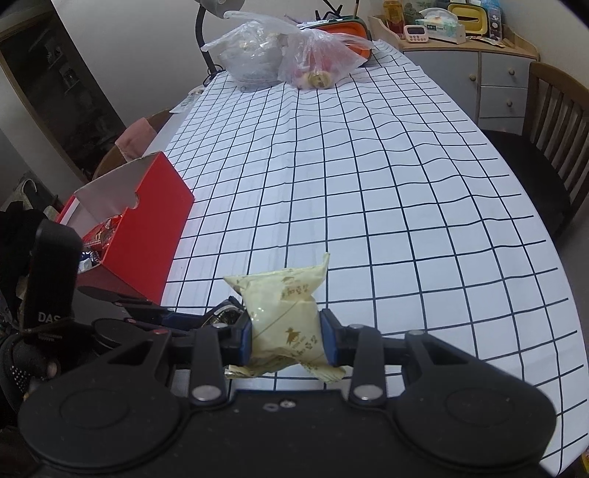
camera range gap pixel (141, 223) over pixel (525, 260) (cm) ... 10.2
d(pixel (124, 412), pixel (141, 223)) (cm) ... 32.5
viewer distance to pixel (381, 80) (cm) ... 53.4
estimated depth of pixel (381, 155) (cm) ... 37.0
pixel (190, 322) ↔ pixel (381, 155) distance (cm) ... 33.5
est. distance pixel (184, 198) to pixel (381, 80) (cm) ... 51.7
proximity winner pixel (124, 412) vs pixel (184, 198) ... pixel (124, 412)
